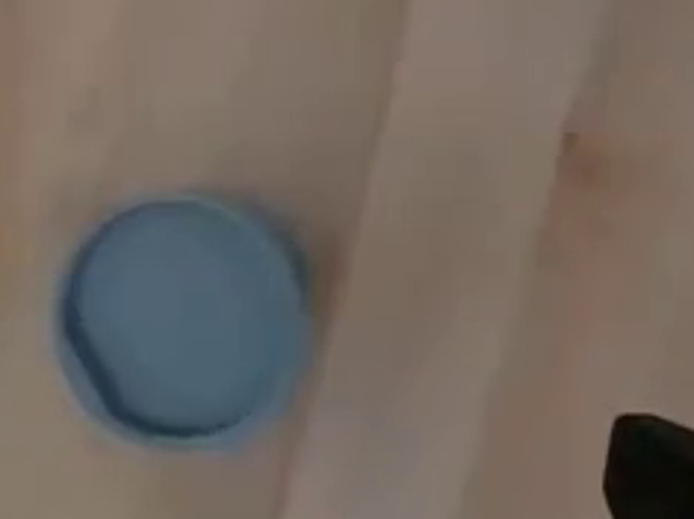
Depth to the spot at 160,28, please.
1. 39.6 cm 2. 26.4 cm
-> 2.
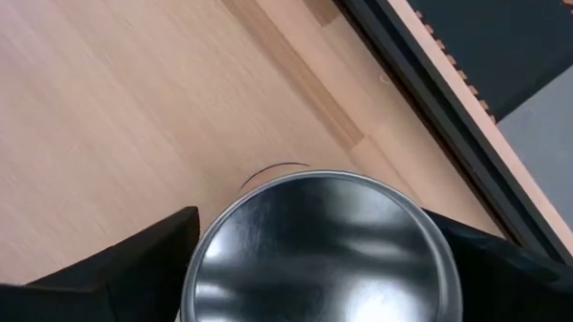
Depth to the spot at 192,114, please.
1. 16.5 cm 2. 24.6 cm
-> 1.
